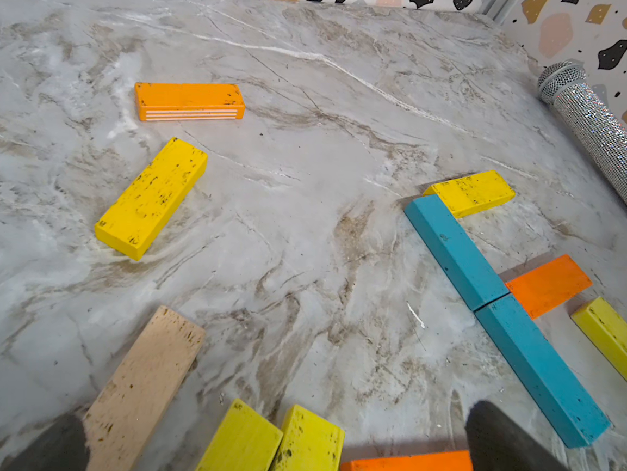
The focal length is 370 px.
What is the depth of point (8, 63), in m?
0.29
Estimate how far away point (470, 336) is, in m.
0.26
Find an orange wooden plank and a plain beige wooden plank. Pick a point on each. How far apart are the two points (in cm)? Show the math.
Orange wooden plank: pixel (557, 281), depth ≈ 28.8 cm
Plain beige wooden plank: pixel (125, 412), depth ≈ 16.8 cm
Difference across the image ≈ 29.7 cm
Depth difference = 28.8 − 16.8 = 12.0 cm
Distance = √(difference across the image² + depth difference²) = √(29.7² + 12.0²) = 32.0 cm
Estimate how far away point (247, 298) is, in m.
0.23
